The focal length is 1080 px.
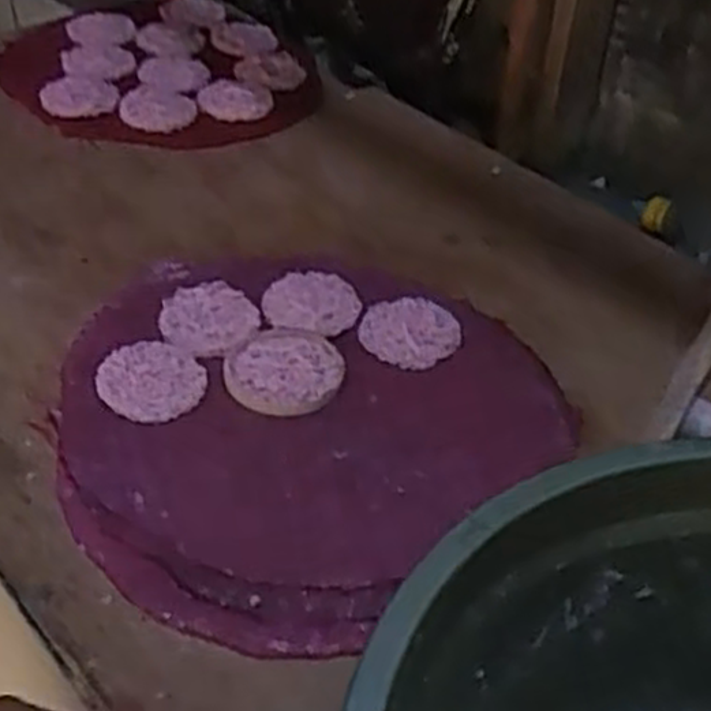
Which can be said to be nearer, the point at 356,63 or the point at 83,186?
the point at 83,186

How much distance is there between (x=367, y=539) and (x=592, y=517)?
187 mm

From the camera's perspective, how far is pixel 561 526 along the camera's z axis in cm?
50.9

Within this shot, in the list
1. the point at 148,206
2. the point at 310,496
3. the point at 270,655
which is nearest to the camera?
the point at 270,655

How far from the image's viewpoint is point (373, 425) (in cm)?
76.1

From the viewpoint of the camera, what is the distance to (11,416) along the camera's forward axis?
751mm

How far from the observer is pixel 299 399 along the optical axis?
781 millimetres

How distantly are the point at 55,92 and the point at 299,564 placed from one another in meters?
0.654

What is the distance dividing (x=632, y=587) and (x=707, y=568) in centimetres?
4.0

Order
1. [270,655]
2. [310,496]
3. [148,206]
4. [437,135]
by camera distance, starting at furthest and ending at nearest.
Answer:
[437,135] > [148,206] > [310,496] > [270,655]

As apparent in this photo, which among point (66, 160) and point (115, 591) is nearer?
point (115, 591)

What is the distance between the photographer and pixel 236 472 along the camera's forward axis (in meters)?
0.707

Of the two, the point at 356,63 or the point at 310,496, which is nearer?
the point at 310,496

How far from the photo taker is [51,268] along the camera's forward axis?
88.6 cm

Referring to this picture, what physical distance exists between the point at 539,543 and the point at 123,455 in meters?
0.329

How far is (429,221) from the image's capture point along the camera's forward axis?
99.1 centimetres

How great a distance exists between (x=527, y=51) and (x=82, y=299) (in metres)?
0.612

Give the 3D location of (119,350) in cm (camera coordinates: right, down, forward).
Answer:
(-17.4, -0.4, 78.6)

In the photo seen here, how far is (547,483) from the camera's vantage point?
0.501 meters

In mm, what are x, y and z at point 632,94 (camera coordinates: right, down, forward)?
(306, -289, 1208)

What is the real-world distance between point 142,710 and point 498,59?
864mm

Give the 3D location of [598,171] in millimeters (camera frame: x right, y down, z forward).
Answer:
(278, -212, 1253)

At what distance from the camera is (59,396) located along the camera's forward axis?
2.534ft
